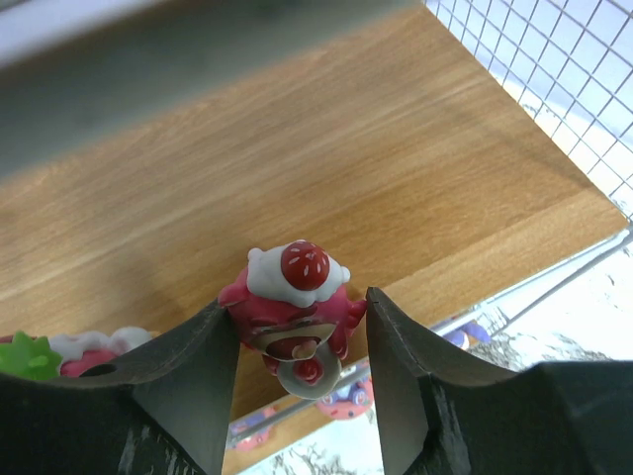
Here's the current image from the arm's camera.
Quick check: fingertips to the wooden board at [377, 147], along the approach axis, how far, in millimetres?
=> 78 mm
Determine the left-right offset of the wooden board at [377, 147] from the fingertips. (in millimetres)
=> 36 mm to the right
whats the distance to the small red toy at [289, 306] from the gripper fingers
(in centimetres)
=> 2.5 cm
